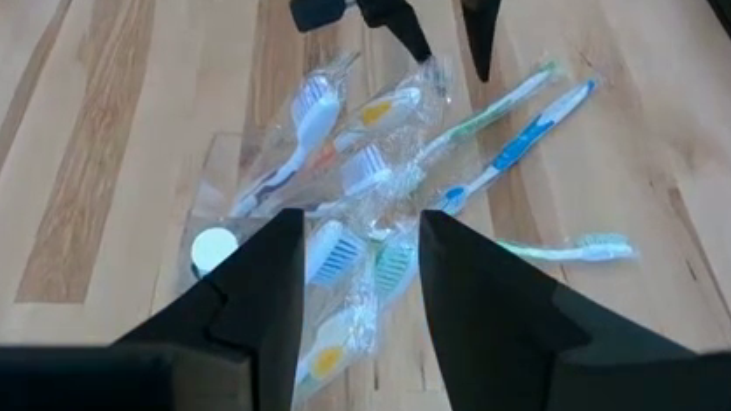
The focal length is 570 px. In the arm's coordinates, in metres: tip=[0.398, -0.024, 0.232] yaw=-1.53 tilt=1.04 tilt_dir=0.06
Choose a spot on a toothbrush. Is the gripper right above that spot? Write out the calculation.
Toothbrush: pixel (570, 100)
Going straight down, the gripper lands: below the picture
Offset right in the picture ≈ 0.180 m
Offset up in the picture ≈ 0.234 m
Picture right, in the arm's axes = (cos(yaw), sin(yaw)) = (cos(-1.53), sin(-1.53)) = (0.041, -0.999)
Picture up, in the arm's axes = (-sin(yaw), cos(yaw)) = (0.999, 0.041)
Move = offset right · picture right + offset up · picture up = 0.180 · (0.041, -0.999) + 0.234 · (0.999, 0.041) = (0.241, -0.170) m
Goal = tip + move = (0.398, -0.024) + (0.241, -0.170) = (0.639, -0.194) m
Distance to move = √(0.241² + (-0.170)²) = 0.295 m
Lined up (within 0.02 m)? 0.295 ≥ 0.02, so no
